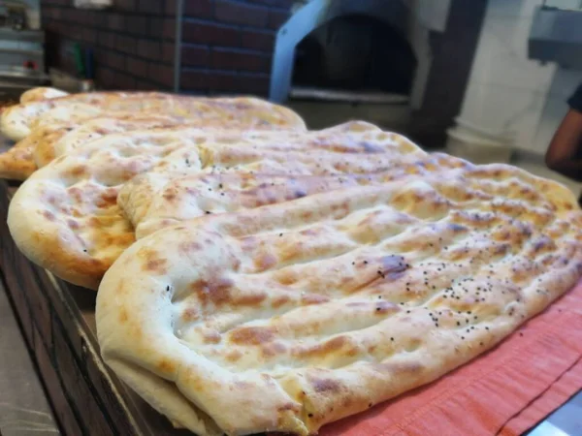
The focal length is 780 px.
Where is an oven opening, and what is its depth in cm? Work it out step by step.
Location: (354, 60)
Endpoints: (295, 61), (415, 60)
Apparent span = sqrt((415 - 295)^2 + (61 - 60)^2) = 120 px
True span ≈ 50.0 cm
Depth = focal length * true span / apparent span = 780 * 50.0 / 120 = 325.0 cm
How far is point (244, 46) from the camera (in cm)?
290.0
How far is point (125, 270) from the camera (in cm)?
143.0
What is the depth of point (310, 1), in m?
2.947
